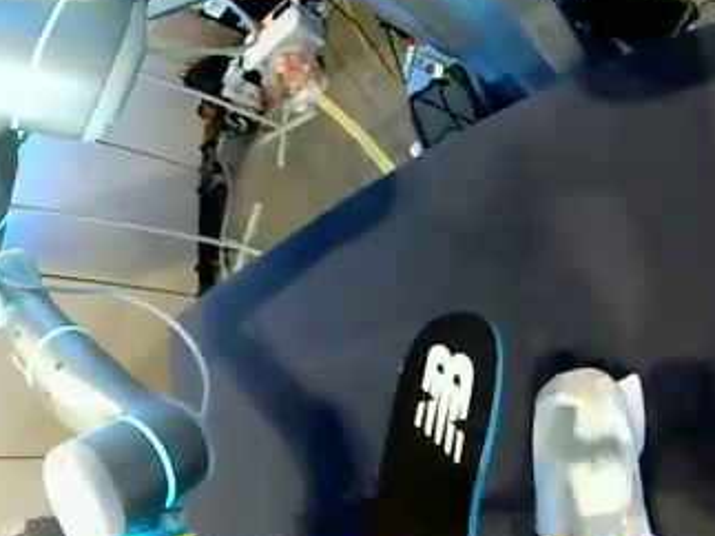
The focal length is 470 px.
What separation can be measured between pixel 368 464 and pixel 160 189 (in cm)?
229.6

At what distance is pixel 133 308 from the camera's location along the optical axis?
2104mm

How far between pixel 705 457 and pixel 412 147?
149.0cm

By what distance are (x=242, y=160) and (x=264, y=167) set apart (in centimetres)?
27.0

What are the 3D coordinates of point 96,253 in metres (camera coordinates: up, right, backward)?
(0.125, -1.253, -2.021)

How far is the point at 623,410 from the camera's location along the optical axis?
0.304 metres

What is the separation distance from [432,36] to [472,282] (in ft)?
1.852

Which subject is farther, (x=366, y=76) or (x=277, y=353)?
(x=366, y=76)

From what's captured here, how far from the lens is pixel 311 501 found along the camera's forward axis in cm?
62.0

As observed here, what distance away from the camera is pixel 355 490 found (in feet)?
1.866

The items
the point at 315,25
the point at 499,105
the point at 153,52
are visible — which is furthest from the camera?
the point at 153,52

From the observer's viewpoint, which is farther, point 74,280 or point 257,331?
point 74,280

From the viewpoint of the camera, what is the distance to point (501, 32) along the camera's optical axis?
0.733 meters

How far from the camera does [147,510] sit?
34.8cm

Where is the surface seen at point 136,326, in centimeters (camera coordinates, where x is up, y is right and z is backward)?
(-24.3, -107.7, -208.9)

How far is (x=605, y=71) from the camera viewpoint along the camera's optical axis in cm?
45.1

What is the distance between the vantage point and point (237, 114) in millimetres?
2536

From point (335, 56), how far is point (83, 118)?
6.795 ft

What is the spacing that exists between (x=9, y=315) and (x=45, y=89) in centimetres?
32.4

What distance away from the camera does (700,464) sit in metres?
0.305

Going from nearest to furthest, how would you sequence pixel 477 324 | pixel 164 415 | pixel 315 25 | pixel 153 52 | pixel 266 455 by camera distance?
1. pixel 477 324
2. pixel 164 415
3. pixel 266 455
4. pixel 315 25
5. pixel 153 52

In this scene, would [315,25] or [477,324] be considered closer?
[477,324]

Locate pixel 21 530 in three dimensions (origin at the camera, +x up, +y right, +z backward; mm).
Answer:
(-867, -1266, -1184)
